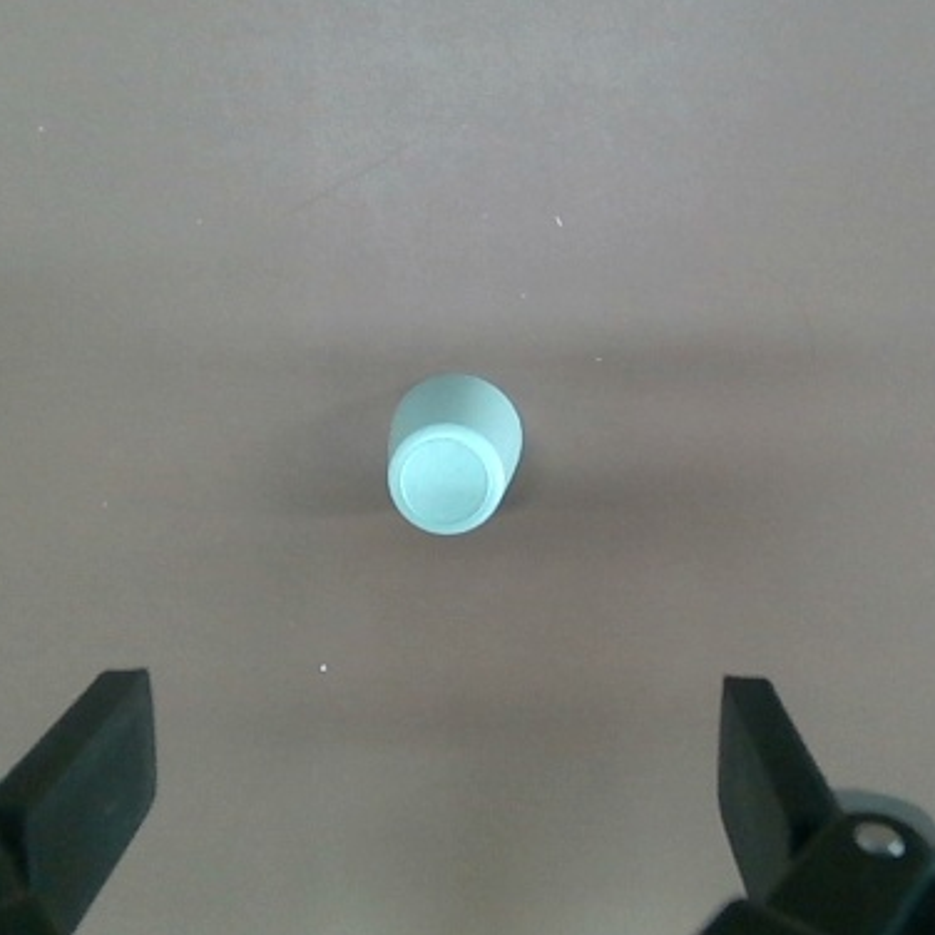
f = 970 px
**How far does the TCP still need to travel forward to reach the level of the mint cup near x=453, y=456? No need to be exact. Use a full sentence.**
In the pointing direction, the distance still to close between the jaws and the mint cup near x=453, y=456 is 12 inches.

**With a tolerance of 0.53 inches, is the gripper pointed at the mint cup near x=453, y=456? Reply YES or NO.**
NO.

